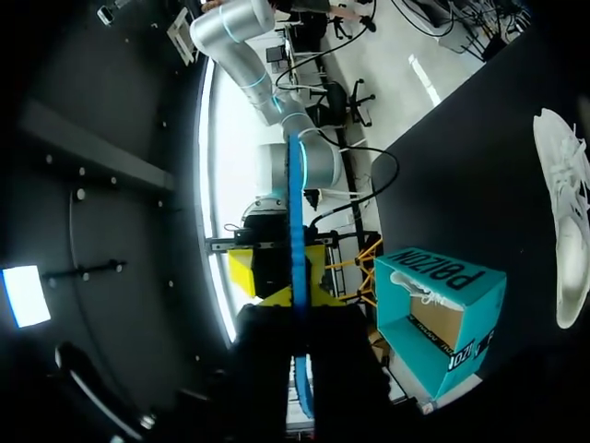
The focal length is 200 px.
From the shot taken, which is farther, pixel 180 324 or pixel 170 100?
pixel 170 100

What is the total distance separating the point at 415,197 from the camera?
1.781 feet

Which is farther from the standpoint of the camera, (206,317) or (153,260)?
(206,317)

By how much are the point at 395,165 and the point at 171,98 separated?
14.780 ft

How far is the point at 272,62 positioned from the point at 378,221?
3539 millimetres

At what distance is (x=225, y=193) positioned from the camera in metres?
3.111

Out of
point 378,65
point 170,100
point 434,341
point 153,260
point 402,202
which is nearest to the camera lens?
point 434,341

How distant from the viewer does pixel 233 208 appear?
121.99 inches

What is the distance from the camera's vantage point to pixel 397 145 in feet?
1.920

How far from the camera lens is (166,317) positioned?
2.259 metres

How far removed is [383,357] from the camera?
7.512 feet

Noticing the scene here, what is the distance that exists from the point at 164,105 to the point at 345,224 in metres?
4.240

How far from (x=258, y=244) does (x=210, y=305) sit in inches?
142.05

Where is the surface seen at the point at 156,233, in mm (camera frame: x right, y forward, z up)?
(-2375, 2579, -281)

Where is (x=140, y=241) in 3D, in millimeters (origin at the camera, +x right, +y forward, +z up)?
(-2377, 2172, -364)

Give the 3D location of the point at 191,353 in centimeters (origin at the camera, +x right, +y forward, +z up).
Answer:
(-194.1, 244.1, -244.1)

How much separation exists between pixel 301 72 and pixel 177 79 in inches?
114.21

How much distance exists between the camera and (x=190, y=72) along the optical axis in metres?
3.058

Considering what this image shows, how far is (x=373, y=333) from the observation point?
7.978ft

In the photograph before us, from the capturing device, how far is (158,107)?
254.8 cm

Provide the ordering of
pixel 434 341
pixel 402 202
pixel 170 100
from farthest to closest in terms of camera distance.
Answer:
pixel 170 100 → pixel 402 202 → pixel 434 341

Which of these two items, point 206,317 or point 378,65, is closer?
point 378,65

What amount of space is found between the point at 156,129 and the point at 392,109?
148.46 inches
